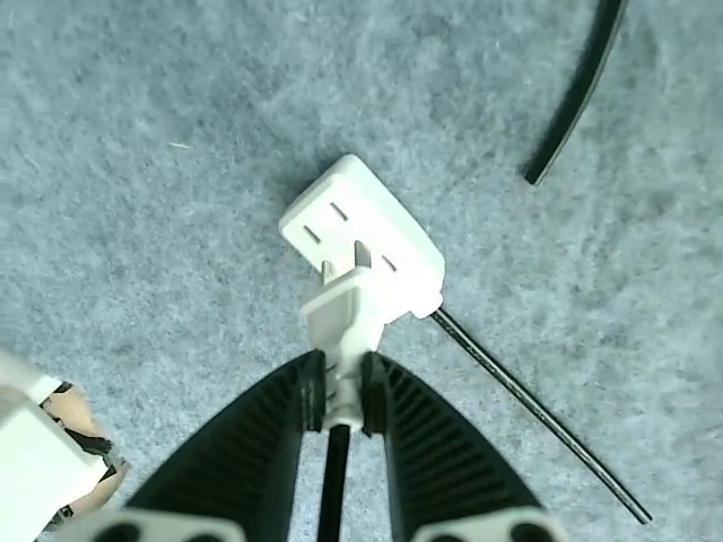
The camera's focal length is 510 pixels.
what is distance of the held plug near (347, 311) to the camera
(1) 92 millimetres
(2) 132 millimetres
(2) 132 millimetres
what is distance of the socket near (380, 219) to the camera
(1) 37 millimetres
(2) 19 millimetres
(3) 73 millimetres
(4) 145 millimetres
(4) 145 millimetres
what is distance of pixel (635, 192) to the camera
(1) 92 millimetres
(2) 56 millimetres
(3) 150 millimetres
(3) 150 millimetres
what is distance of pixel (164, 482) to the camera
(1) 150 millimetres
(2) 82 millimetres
(2) 82 millimetres
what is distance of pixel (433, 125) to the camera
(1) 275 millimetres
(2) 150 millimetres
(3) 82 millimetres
(2) 150 millimetres
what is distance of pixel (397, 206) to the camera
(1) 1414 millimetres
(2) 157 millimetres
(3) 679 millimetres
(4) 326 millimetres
(2) 157 millimetres
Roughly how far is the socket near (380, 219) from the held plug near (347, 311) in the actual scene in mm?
30 millimetres
